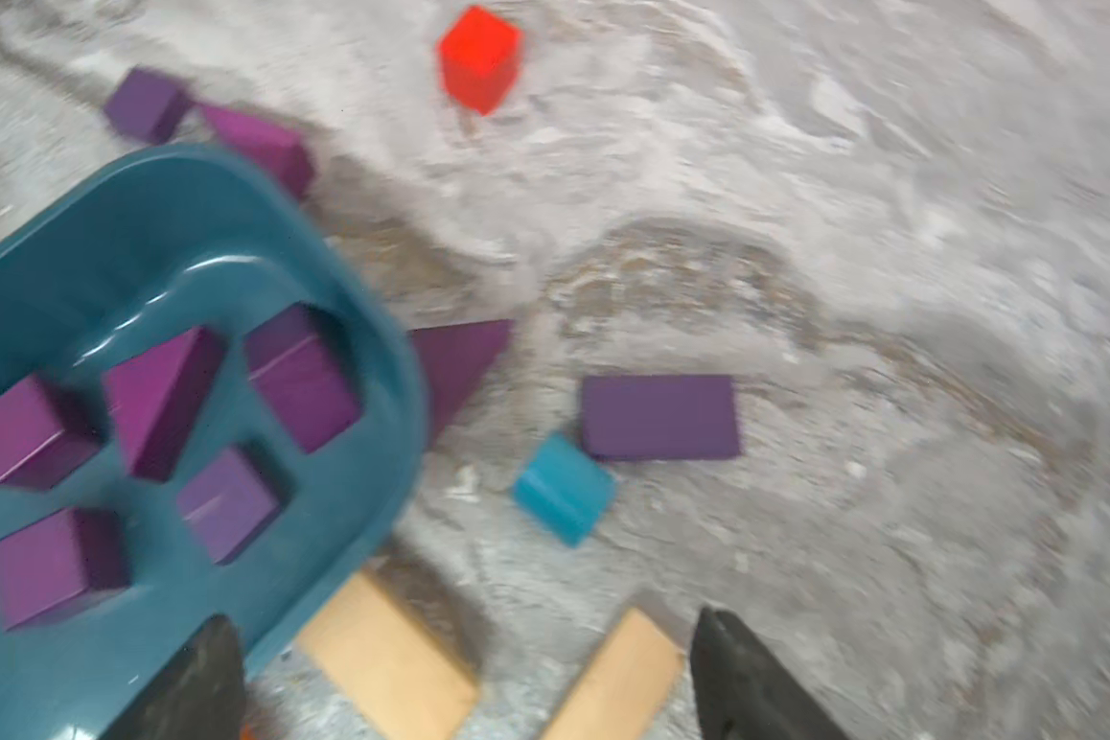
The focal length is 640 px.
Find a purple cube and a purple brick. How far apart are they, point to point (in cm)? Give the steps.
Purple cube: at (62, 566), depth ≈ 22.7 cm
Purple brick: at (651, 419), depth ≈ 25.2 cm
Offset across the image ≈ 21.9 cm
Depth offset = 25.2 − 22.7 = 2.5 cm
Distance = √(offset across the image² + depth offset²) = √(21.9² + 2.5²) = 22.0 cm
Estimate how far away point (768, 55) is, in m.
0.325
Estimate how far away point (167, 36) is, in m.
0.348
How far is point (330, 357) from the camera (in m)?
0.257
